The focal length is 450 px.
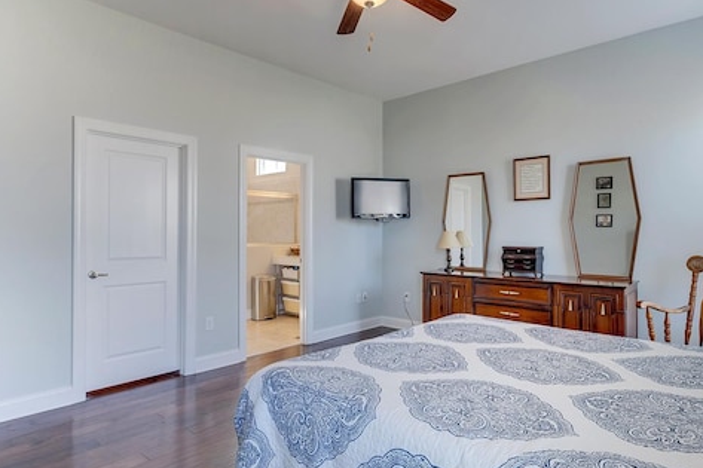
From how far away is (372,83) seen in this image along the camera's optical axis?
4886 mm

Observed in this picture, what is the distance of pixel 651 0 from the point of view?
9.97ft

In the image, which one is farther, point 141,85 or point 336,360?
point 141,85

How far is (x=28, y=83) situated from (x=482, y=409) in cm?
336

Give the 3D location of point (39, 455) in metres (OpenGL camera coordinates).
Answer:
(-1.64, -1.17, -2.47)

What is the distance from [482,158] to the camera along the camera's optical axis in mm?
4605

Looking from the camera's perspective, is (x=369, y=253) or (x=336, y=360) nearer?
(x=336, y=360)

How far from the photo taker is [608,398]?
1278 millimetres

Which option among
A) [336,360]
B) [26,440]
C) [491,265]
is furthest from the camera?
[491,265]

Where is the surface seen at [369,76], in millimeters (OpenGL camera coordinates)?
(191, 1626, -4649)

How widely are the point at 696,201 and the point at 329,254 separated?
3.32m

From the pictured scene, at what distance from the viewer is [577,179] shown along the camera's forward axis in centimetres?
392

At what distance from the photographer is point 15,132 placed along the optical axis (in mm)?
2966

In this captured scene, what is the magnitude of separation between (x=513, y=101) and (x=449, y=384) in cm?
363

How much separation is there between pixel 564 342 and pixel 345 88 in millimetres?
3869

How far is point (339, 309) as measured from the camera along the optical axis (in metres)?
5.05

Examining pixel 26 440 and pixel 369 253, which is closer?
pixel 26 440

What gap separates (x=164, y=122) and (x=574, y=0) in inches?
125

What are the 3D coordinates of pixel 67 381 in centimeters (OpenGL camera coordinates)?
(-192, -100, -317)

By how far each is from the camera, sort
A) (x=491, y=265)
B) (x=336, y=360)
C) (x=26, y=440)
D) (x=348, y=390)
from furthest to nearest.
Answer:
(x=491, y=265)
(x=26, y=440)
(x=336, y=360)
(x=348, y=390)

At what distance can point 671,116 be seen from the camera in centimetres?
343

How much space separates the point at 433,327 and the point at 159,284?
246 centimetres

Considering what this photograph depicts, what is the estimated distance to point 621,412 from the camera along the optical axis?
3.87 ft
